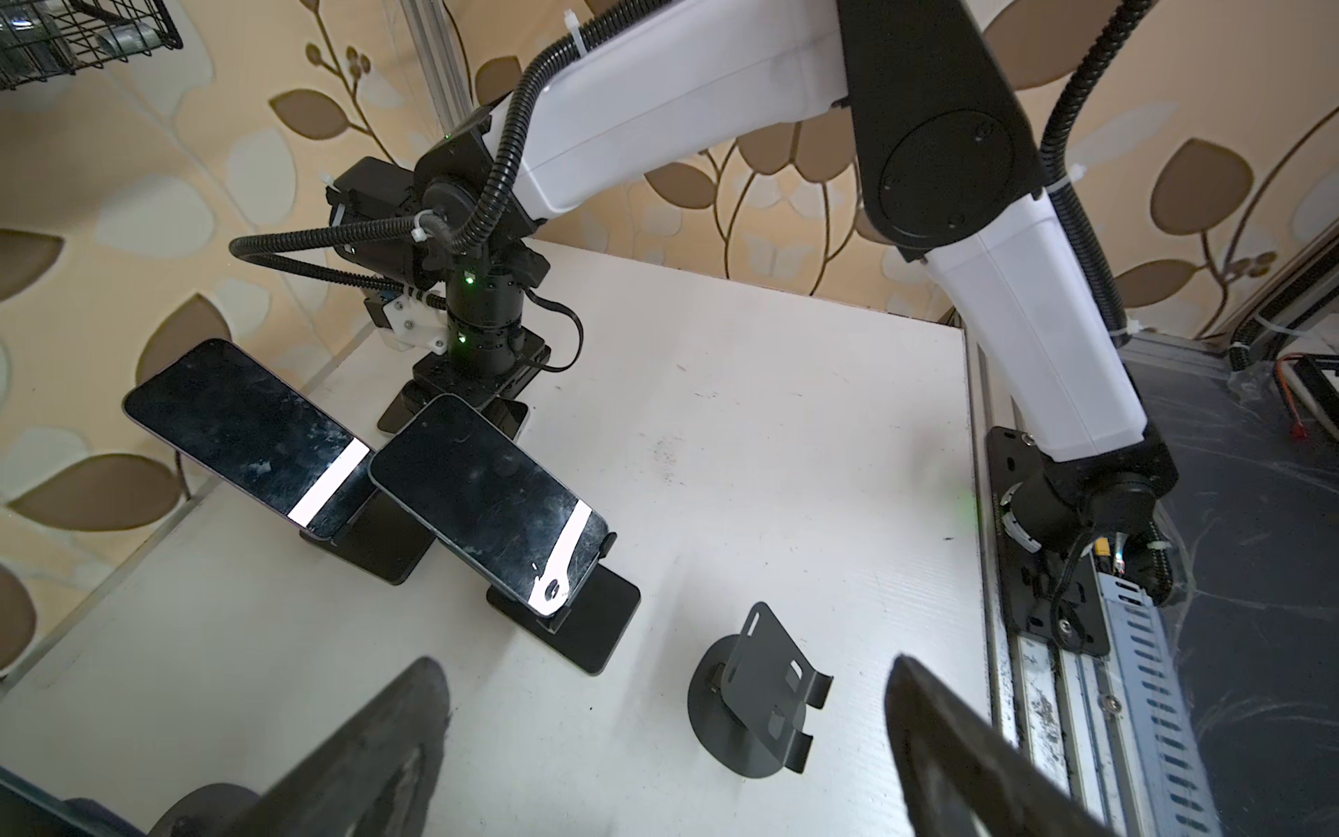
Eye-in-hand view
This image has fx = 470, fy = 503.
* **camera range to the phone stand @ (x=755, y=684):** 28 centimetres
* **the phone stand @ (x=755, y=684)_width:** 10 centimetres
